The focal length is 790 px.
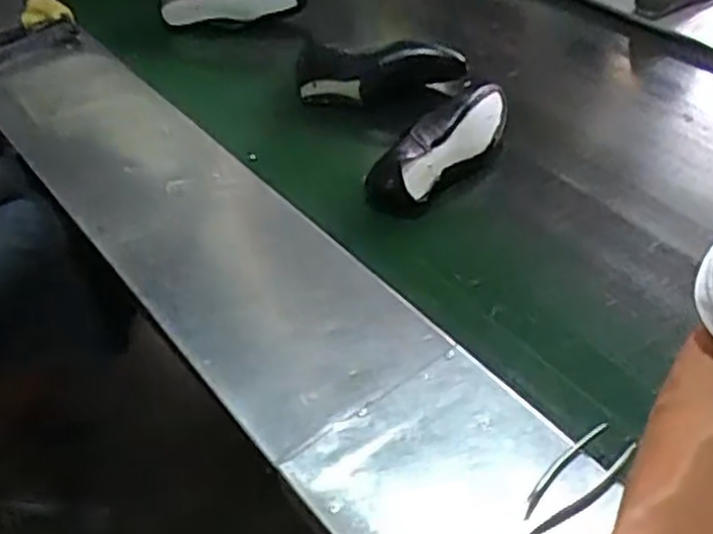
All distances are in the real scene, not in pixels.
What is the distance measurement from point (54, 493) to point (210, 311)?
0.567m

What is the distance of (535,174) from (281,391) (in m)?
0.499

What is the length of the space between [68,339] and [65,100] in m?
0.447

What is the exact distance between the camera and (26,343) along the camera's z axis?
1.144 metres

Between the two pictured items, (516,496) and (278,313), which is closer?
(516,496)

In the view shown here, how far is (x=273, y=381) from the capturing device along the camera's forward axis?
817 millimetres

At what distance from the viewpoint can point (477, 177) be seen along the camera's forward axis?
109.4 centimetres

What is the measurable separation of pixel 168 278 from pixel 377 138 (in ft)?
1.572

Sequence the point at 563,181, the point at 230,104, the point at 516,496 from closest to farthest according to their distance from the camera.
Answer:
1. the point at 516,496
2. the point at 563,181
3. the point at 230,104

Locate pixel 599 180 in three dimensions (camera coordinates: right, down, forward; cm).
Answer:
(34.1, -12.1, 108.0)

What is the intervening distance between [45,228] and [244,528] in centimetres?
58.7

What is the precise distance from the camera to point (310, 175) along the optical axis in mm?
1318

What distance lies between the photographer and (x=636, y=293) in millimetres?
906

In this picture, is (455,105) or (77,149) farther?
(77,149)

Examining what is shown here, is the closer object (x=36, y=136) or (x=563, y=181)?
(x=563, y=181)

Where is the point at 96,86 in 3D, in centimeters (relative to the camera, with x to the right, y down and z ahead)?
(-41.9, -29.6, 136.0)

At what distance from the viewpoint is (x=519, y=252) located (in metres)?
0.987

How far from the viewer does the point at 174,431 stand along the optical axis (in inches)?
49.46

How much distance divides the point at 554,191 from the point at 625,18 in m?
0.496

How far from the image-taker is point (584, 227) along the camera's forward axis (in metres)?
1.025

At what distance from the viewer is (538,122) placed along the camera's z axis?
1163mm

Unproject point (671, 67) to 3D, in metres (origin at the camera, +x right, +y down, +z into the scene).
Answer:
(0.528, -0.337, 1.274)

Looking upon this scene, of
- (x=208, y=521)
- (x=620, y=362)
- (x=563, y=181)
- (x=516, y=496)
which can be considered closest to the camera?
(x=516, y=496)
